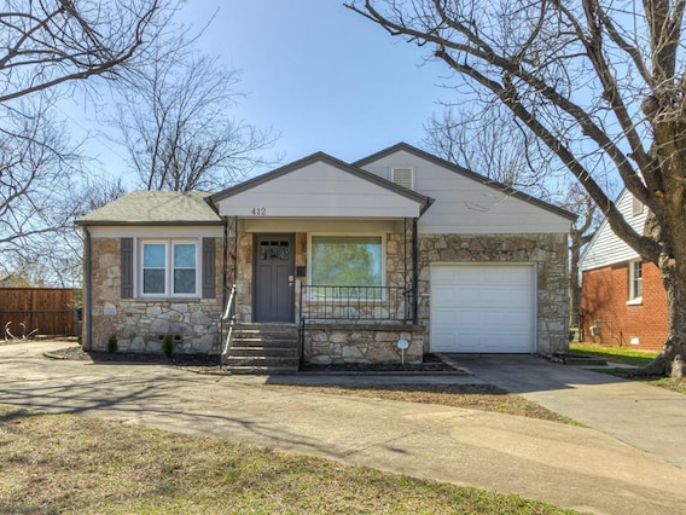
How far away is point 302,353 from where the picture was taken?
9566 millimetres

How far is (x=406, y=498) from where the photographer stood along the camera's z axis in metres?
3.25

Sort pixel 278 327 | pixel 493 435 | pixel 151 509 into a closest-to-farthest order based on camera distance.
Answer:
pixel 151 509, pixel 493 435, pixel 278 327

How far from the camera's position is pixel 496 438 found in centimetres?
482

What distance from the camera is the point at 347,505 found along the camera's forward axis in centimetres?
312

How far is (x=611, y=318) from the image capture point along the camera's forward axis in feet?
60.2

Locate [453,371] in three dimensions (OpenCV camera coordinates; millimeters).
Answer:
(1913, 1982, 8683)

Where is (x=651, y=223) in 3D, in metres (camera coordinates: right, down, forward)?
(5.61, -0.63, 9.22)

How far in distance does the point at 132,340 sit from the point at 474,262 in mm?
7922

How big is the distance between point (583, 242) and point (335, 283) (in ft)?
68.4

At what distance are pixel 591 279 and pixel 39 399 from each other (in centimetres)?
1951

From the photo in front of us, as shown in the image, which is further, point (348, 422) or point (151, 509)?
point (348, 422)

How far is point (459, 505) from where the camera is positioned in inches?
124

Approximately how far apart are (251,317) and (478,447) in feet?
23.4

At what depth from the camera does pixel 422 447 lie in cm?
443

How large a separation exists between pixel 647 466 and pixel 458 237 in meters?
7.65

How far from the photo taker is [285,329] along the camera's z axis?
374 inches

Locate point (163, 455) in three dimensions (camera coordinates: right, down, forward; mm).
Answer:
(-1469, 1615, 4010)

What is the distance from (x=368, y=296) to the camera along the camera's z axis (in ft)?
36.1

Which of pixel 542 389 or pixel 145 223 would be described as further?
pixel 145 223

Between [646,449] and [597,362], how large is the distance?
20.7 feet

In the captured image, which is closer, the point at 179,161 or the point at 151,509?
the point at 151,509

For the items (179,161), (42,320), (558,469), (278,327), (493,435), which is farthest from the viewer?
(179,161)
